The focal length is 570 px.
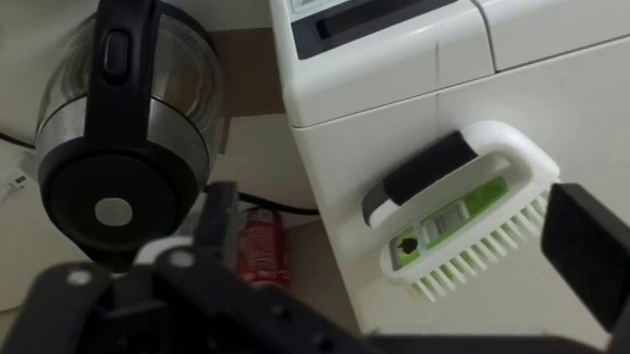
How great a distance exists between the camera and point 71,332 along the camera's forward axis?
92 mm

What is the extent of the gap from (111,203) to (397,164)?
22.1cm

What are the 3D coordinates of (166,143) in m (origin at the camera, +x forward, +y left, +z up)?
(0.414, 0.109, 0.025)

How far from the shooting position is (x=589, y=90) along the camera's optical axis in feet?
0.966

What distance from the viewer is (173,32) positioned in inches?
20.36

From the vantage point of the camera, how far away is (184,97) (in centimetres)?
47.9

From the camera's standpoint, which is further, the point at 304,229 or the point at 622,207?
the point at 304,229

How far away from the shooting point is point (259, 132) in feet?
2.183

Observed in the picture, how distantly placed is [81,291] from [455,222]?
0.786 feet

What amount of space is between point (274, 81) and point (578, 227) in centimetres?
50.2

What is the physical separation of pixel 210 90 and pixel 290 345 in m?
0.479

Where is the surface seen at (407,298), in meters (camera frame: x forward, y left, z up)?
(0.379, -0.059, -0.078)

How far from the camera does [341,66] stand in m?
0.271

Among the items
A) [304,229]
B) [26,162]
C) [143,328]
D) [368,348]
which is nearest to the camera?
[368,348]

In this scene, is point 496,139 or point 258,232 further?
point 258,232

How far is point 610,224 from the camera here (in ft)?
0.447

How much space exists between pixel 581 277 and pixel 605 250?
13mm

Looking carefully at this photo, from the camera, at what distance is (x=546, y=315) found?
414 millimetres

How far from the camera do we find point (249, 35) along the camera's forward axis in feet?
1.914

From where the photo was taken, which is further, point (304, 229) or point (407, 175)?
point (304, 229)

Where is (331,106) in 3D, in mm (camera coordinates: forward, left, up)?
(279, -8, 35)

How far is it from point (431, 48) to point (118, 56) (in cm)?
21.1

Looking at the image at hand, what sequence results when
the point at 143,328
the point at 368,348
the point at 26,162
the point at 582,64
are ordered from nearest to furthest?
the point at 368,348 → the point at 143,328 → the point at 582,64 → the point at 26,162
